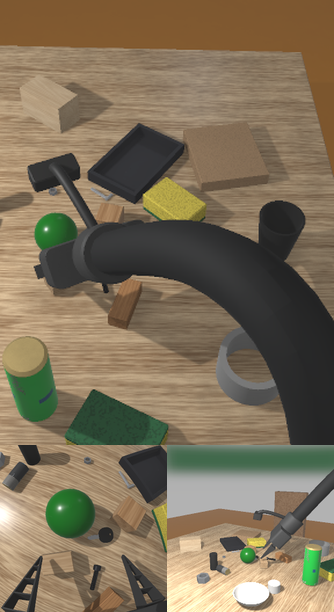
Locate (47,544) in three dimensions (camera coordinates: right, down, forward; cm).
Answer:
(-5.8, 2.6, 18.5)

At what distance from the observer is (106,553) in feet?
0.635

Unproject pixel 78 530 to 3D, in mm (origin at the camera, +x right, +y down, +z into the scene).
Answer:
(-5, 2, 139)

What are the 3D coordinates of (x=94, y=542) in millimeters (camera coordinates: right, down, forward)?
(18, 22, 193)

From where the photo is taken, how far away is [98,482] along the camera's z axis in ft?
0.680

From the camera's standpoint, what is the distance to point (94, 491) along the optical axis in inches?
8.03

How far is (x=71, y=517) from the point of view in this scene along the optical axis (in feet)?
0.422

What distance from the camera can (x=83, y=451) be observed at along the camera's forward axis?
213 millimetres

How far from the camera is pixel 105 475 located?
0.211 metres

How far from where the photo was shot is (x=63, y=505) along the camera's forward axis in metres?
0.128

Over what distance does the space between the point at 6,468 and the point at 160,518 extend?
31.7cm

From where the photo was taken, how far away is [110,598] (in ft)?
0.524

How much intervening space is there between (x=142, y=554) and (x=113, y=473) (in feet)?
0.520

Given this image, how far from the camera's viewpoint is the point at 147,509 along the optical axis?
0.212 m
